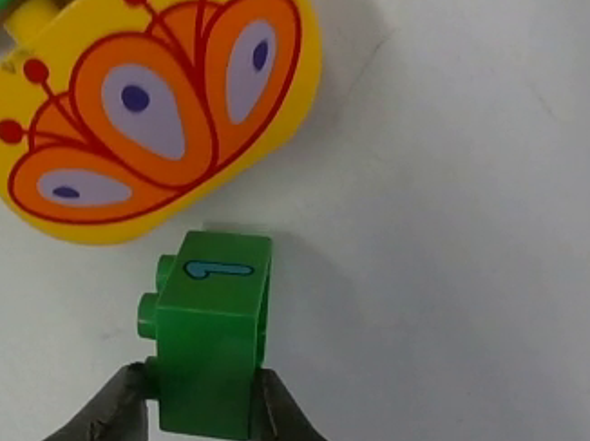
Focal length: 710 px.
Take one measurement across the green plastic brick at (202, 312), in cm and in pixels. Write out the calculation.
Real size ≈ 4.3 cm
Edges: (193, 434), (209, 234)
Size in pixels = sqrt((209 - 193)^2 + (434 - 234)^2) = 201 px
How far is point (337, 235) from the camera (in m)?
0.165
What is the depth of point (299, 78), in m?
0.117
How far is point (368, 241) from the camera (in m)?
0.165
